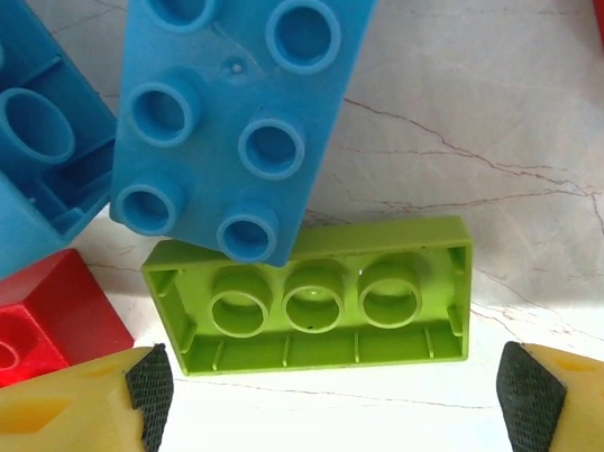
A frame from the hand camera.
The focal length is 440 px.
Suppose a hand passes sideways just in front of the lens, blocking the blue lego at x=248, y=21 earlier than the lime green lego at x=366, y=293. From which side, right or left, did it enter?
Left
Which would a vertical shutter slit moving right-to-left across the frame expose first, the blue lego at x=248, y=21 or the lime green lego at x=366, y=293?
The lime green lego
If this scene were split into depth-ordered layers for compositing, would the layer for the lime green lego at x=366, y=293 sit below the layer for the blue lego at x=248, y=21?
Yes
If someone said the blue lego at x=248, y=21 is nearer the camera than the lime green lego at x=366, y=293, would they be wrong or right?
Right
